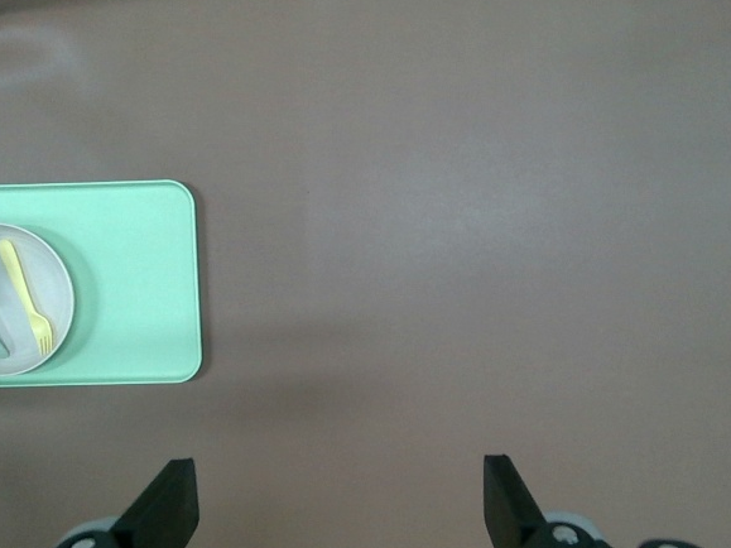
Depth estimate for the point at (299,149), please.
63.6 cm.

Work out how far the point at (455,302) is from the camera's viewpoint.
63.8 cm.

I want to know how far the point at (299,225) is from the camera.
64.0 cm.

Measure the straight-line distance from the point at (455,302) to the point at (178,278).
36.4 cm.

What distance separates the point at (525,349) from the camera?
63.7 cm.

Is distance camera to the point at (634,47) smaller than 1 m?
Yes.

